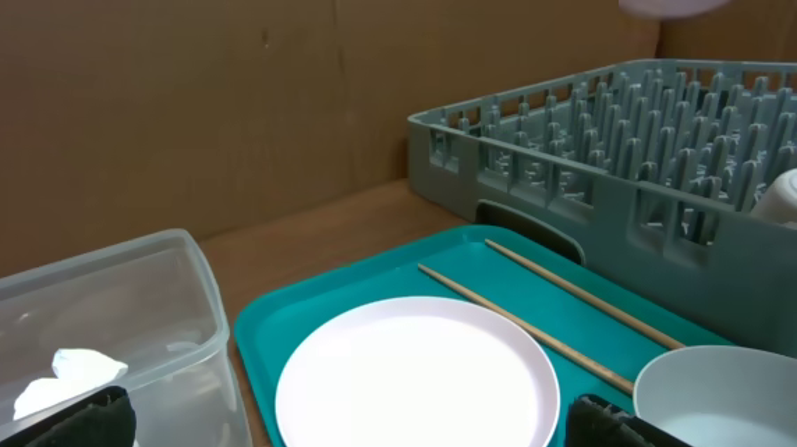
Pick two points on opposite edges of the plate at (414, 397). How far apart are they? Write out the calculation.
True size ~ 18.3 cm
Edges: (275, 398), (559, 398)
Size in pixels = 559 - 275 = 284 px
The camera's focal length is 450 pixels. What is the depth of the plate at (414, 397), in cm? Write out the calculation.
Distance = focal length * true size / size in pixels = 450 * 18.3 / 284 = 29.0 cm
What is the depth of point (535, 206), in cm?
44.8
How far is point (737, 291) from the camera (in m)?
0.305
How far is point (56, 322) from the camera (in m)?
0.358
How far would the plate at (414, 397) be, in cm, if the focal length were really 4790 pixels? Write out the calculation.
Distance = focal length * true size / size in pixels = 4790 * 18.3 / 284 = 308.7 cm
